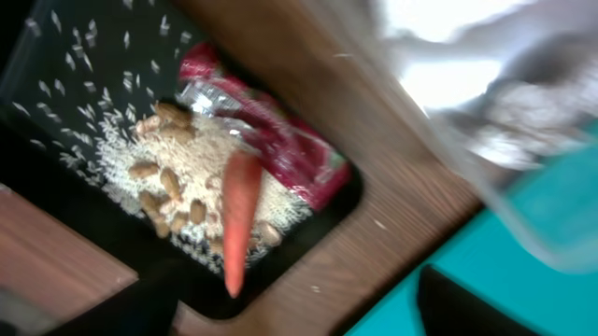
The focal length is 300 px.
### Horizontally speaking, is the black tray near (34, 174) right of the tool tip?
No

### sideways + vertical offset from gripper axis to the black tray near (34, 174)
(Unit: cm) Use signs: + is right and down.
[-22.3, 4.2]

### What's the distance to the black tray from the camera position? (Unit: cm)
25.2

